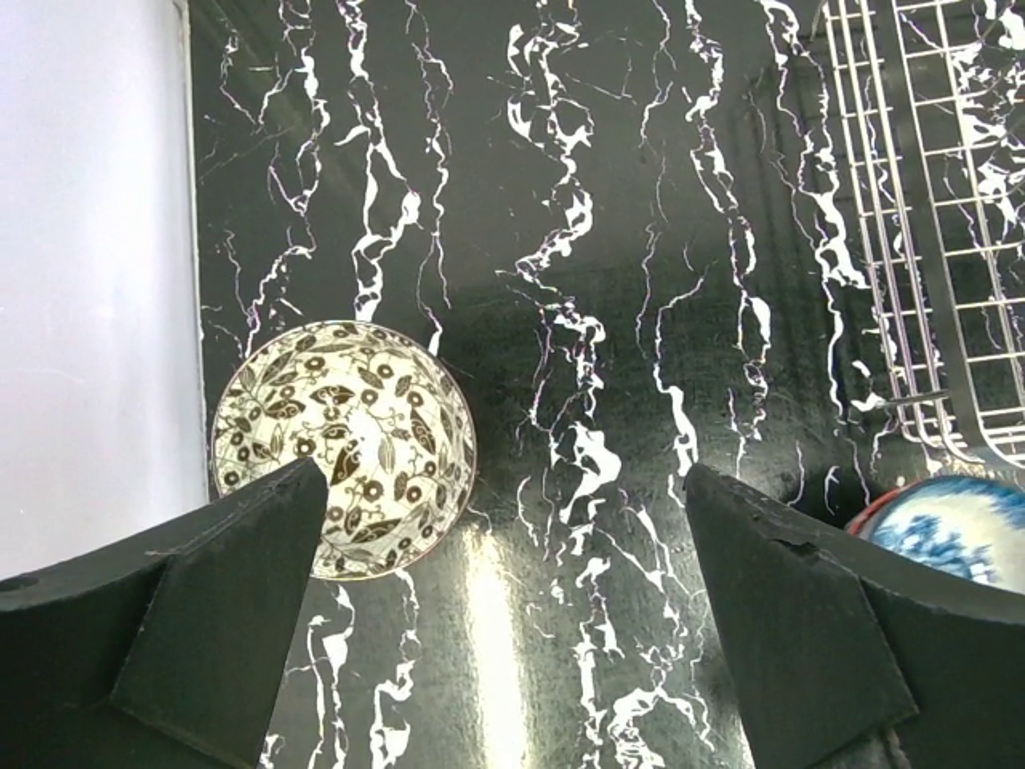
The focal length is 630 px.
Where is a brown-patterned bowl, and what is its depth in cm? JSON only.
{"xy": [346, 393], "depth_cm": 31.9}
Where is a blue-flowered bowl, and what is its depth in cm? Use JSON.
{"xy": [958, 524], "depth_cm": 30.6}
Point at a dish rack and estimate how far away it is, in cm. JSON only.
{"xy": [926, 84], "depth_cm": 38.1}
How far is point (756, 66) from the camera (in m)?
0.390
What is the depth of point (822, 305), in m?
0.369
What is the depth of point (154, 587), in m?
0.079
